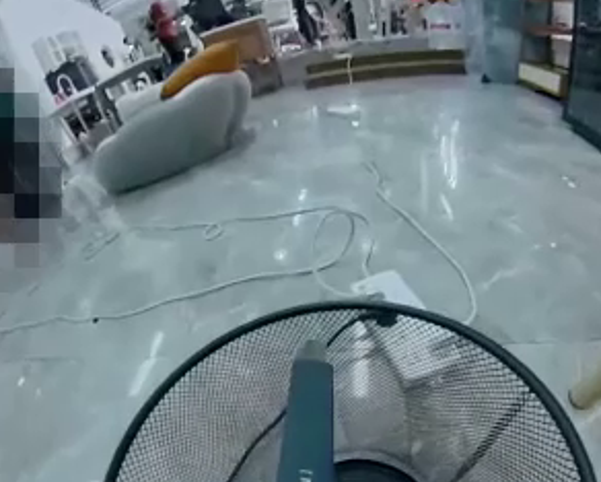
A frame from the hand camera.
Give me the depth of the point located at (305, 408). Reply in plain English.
From the viewpoint of this photo, the point located at (305, 408) is 0.113 metres away.
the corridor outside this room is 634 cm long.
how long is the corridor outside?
the corridor is 634 cm long.
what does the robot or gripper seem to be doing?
it looks like something is being put into or taken out of a round mesh bin.
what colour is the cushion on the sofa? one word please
orange
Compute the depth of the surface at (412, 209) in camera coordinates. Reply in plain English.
The estimated depth of the surface at (412, 209) from the camera is 0.782 metres.
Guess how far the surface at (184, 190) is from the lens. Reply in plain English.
The estimated depth of the surface at (184, 190) from the camera is 1.313 metres.
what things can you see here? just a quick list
mesh bin, cables, sofa, cushion, shelves
